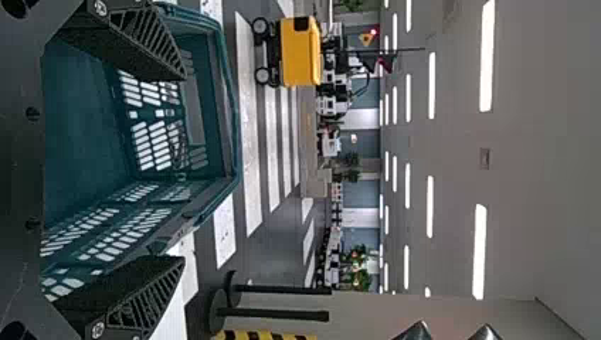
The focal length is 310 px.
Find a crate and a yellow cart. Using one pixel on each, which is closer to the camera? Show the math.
Crate: pixel (142, 138), depth ~ 40.5 cm
Yellow cart: pixel (291, 36), depth ~ 332.7 cm
Compare the depths: 40.5 < 332.7
Answer: crate
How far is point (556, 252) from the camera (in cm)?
244.5
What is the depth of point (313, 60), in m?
3.446
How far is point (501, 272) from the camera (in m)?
3.317
